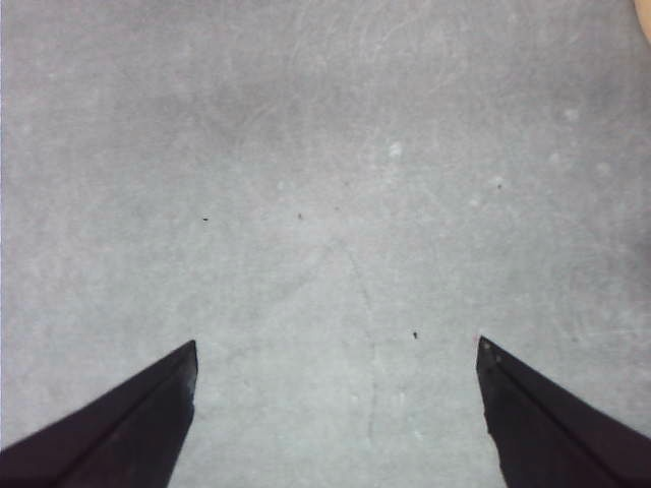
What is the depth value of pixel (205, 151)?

13.9 inches

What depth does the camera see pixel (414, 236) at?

13.5 inches

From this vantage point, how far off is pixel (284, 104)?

13.6 inches

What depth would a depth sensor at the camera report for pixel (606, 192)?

13.0 inches

